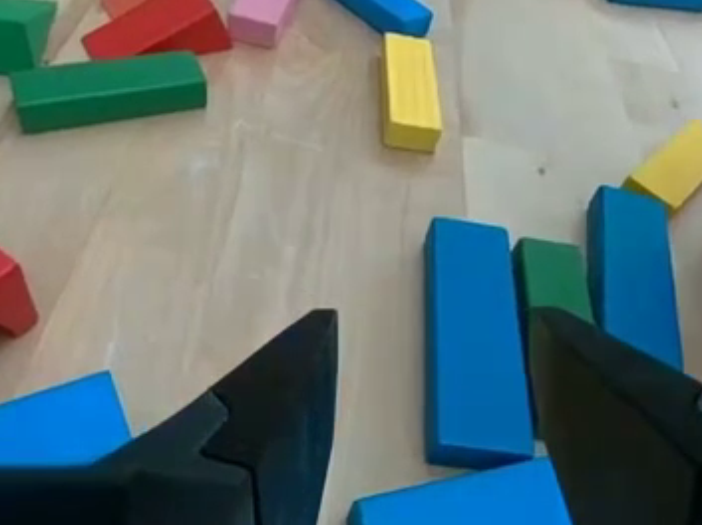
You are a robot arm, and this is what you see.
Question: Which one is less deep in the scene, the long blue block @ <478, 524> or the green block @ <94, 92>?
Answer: The long blue block.

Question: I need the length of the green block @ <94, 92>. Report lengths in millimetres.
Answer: 72mm.

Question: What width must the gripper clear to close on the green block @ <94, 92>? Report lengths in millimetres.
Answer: 25mm.

